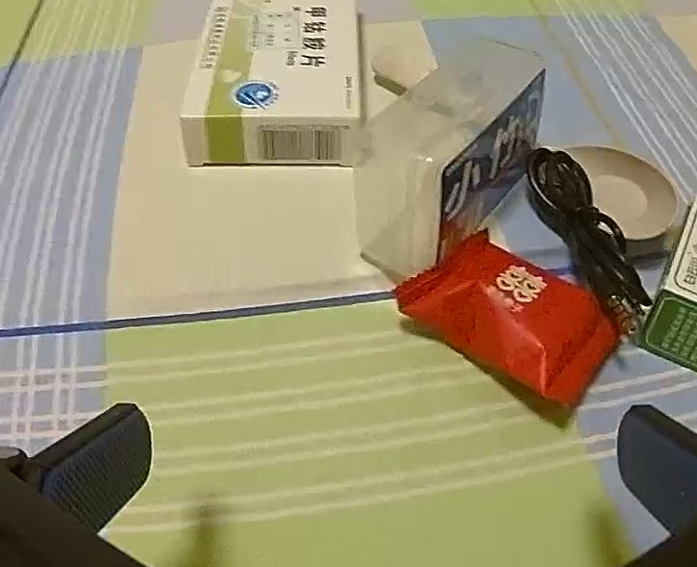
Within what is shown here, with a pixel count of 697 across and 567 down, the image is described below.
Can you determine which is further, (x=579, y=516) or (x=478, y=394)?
(x=478, y=394)

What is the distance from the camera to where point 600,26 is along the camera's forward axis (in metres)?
0.36

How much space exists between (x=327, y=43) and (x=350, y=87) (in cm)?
3.3

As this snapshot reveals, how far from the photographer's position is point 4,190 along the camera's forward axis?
26.9 cm

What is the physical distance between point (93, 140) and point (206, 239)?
0.08 metres

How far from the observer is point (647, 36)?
0.35 meters

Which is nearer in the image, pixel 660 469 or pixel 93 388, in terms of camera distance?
pixel 660 469

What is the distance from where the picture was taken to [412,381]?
221 millimetres

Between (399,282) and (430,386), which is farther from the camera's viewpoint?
(399,282)

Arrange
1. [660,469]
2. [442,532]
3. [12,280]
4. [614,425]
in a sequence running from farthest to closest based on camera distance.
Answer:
1. [12,280]
2. [614,425]
3. [442,532]
4. [660,469]

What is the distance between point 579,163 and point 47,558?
9.61 inches

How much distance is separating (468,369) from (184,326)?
93 millimetres

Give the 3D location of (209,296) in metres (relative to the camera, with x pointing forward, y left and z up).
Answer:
(0.240, 0.047, -0.004)

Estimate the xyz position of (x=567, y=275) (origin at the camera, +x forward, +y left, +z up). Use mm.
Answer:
(248, -78, 2)

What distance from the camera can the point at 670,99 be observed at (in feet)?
1.05

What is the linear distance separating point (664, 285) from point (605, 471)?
6.1cm

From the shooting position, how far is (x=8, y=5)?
0.36 m

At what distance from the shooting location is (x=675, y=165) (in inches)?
11.27

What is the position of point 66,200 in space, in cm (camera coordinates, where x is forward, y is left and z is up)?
(26.5, 11.1, 3.1)

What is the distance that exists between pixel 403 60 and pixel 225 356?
0.18m

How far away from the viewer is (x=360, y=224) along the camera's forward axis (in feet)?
0.78

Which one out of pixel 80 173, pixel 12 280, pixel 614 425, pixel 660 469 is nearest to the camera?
pixel 660 469

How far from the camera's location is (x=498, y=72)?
0.23m
